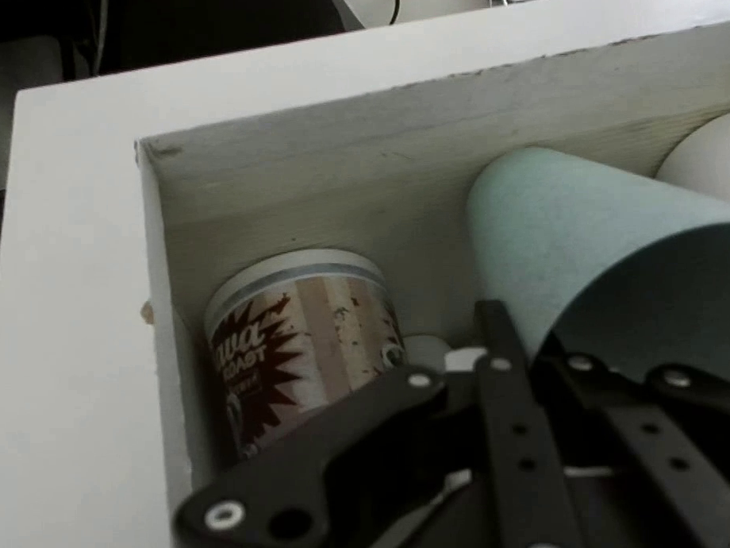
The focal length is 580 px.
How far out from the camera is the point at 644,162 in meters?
0.28

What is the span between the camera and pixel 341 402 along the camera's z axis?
11.4 centimetres

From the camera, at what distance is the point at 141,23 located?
0.38 metres

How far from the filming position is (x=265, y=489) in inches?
3.60

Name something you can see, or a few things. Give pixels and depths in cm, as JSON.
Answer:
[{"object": "bottom shelf", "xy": [399, 213], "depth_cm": 26.1}, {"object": "striped ROAST mug", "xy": [318, 325], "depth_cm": 24.0}, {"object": "white cabinet", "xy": [64, 221], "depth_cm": 17.5}, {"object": "pale blue cup", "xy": [589, 221], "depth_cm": 16.2}]

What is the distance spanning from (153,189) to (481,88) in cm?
12.5

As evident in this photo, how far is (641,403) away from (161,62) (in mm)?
380

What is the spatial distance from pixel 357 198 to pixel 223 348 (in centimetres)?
8.6

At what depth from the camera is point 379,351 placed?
0.24m

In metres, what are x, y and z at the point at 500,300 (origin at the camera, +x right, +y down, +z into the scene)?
(0.039, 0.008, 0.165)

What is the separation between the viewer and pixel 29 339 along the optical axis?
0.498 feet

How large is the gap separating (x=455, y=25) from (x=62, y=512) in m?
0.21

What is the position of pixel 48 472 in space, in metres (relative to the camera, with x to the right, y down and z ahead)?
(-0.069, 0.043, 0.132)

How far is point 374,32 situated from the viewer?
229 millimetres

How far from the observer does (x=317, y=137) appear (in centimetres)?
21.6

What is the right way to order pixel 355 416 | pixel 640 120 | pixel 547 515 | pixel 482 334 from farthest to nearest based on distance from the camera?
pixel 640 120 > pixel 482 334 > pixel 355 416 > pixel 547 515

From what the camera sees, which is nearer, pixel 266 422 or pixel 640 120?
pixel 266 422

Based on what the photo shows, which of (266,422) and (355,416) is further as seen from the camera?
(266,422)
